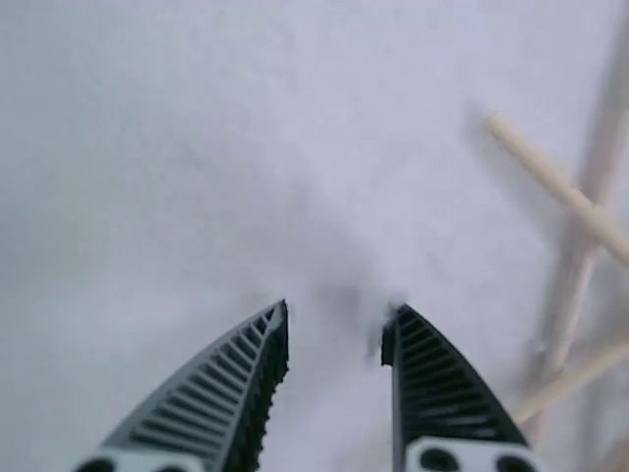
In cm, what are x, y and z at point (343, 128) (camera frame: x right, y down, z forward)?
(0.8, -3.0, 12.1)

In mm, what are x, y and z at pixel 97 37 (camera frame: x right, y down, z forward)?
(-56, -52, 116)

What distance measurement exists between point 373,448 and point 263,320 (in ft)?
0.220

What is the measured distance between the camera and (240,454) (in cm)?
8.1

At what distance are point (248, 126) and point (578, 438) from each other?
0.475ft

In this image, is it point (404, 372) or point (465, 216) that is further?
point (465, 216)

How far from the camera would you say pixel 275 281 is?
13.3cm

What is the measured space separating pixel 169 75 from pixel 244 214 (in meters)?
0.042

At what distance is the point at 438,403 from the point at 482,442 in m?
0.012

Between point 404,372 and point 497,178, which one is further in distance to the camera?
point 497,178

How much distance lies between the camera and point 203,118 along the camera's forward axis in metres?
0.121

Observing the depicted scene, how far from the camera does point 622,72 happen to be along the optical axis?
117mm

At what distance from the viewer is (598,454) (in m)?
0.147

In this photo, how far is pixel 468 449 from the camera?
72 millimetres

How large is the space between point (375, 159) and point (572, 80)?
0.181ft

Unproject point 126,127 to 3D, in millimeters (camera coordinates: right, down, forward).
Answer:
(-51, -30, 121)

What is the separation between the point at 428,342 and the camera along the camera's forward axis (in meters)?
0.108

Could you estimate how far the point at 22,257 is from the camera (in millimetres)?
131

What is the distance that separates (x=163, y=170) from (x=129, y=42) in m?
0.034

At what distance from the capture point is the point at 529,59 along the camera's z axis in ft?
0.383

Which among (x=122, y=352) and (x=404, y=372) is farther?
(x=122, y=352)
